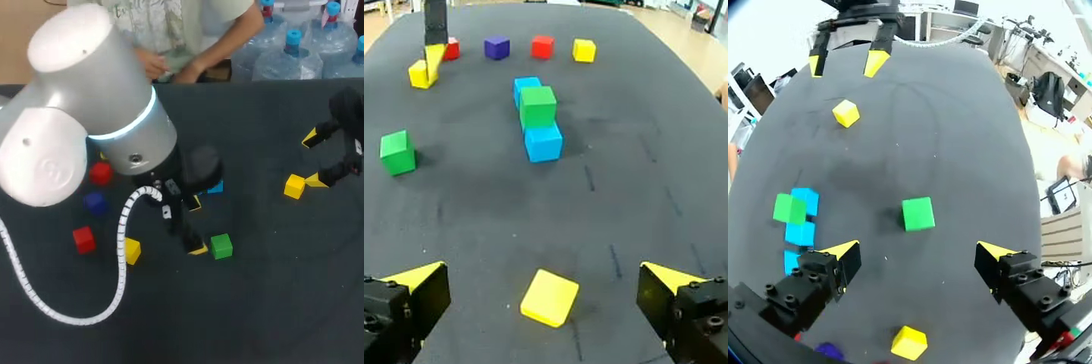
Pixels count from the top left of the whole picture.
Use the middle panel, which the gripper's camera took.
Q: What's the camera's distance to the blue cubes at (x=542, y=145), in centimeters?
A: 24.9 cm
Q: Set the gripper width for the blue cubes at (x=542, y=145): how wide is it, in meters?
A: 0.034 m
